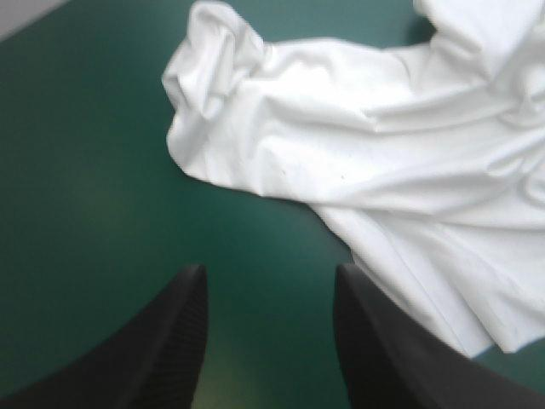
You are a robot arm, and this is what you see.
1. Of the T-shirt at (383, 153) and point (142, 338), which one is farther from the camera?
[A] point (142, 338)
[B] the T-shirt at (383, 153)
[B]
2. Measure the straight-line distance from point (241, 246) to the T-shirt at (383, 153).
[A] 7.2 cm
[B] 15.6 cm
[B]
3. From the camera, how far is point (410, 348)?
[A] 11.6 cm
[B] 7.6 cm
[B]
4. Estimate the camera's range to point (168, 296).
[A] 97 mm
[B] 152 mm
[A]
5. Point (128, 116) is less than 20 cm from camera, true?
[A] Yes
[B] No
[B]
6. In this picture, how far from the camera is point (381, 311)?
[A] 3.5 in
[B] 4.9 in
[A]
